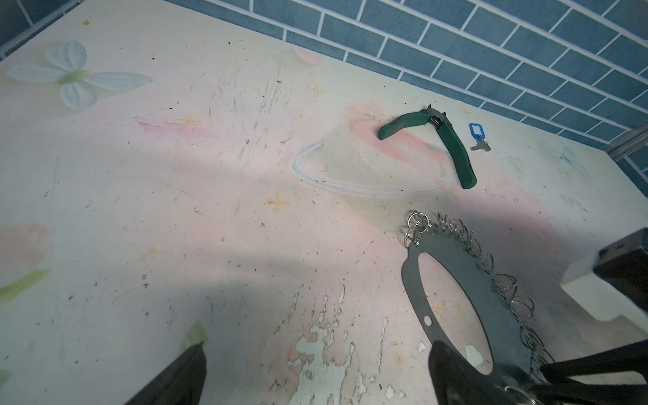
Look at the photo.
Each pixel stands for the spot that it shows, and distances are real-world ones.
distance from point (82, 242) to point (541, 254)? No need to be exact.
0.51 meters
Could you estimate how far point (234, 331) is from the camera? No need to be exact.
0.17 meters
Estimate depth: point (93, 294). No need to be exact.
0.16 meters
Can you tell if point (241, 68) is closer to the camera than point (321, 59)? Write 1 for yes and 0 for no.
1
